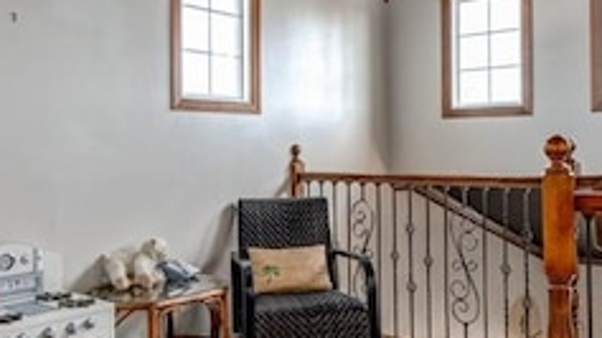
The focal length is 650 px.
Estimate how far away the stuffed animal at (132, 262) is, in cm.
335.5
